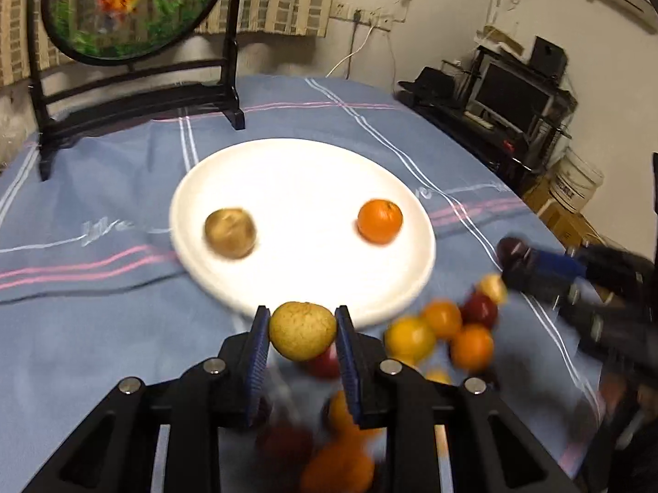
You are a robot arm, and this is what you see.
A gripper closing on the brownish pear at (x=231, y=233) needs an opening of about 4.3 cm.
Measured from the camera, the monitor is 104.7 cm away.
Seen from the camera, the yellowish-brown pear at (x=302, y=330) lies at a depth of 10.7 cm.
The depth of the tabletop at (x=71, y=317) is 17.3 cm.
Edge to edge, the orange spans 4.4 cm.
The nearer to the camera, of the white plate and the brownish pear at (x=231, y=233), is the brownish pear.
